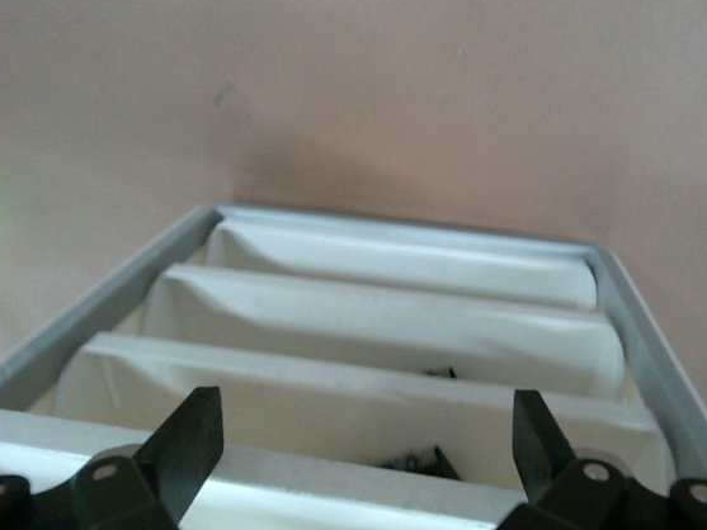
drawer position in the image ... [370, 398]
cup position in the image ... Cup not found.
